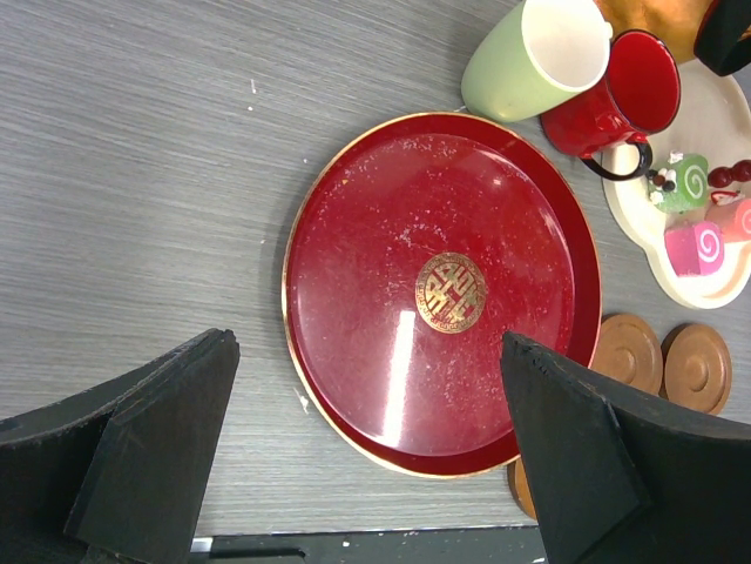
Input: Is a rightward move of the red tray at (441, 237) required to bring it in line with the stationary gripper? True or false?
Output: false
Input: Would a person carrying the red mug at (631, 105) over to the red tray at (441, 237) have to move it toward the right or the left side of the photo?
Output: left
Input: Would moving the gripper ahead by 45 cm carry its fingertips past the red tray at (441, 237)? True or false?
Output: true
